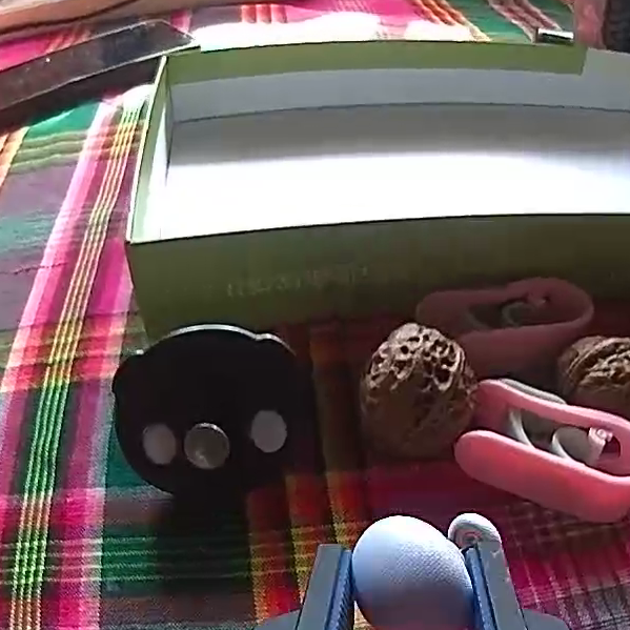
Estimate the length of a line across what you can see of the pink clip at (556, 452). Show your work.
Actual size ≈ 2.6 cm
Endpoints: (539, 503), (572, 406)
Size in the image = √((572 − 539)² + (503 − 406)²) = 102 px
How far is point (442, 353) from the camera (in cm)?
15.5
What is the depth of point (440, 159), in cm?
25.7
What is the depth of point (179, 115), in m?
0.26
